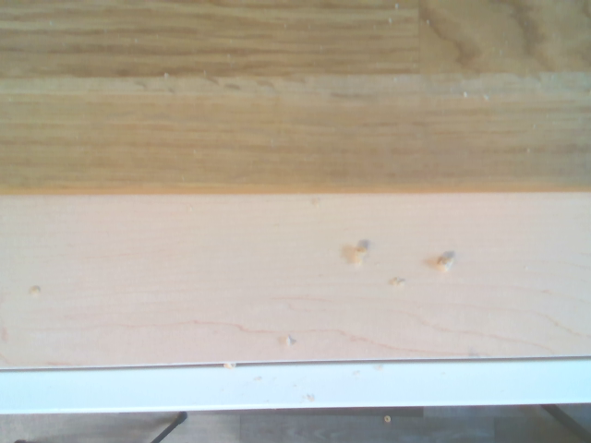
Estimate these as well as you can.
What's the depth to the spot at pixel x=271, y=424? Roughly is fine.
Roughly 26 inches.
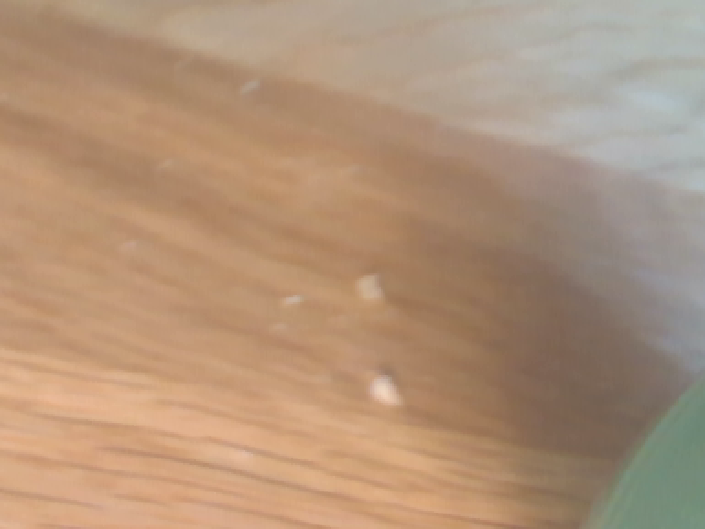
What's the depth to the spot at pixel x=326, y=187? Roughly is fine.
Roughly 7 inches.
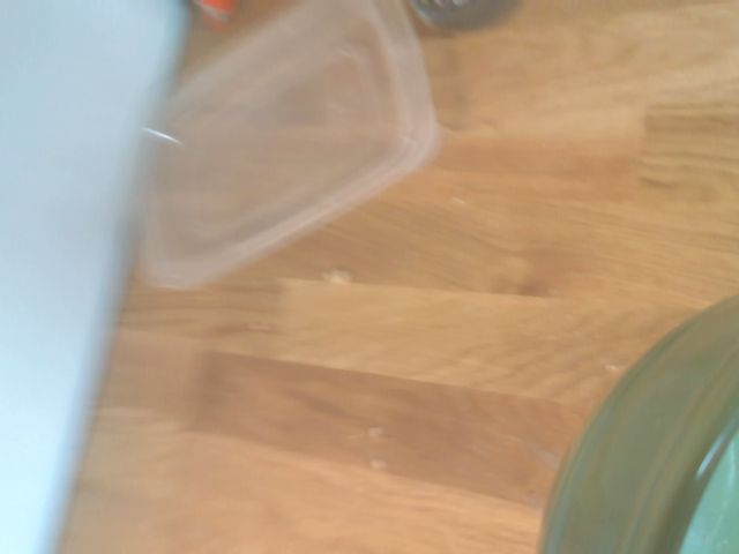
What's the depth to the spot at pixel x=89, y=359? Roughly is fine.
Roughly 20 inches.
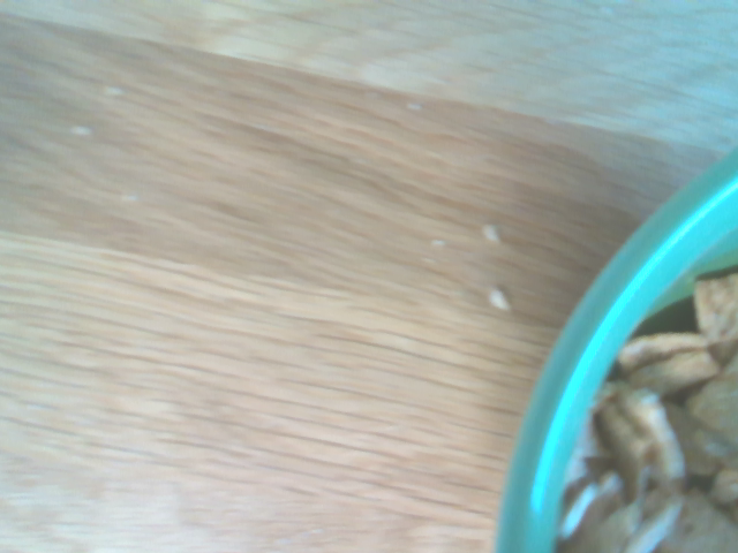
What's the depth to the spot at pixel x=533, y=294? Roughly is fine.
Roughly 7 inches.
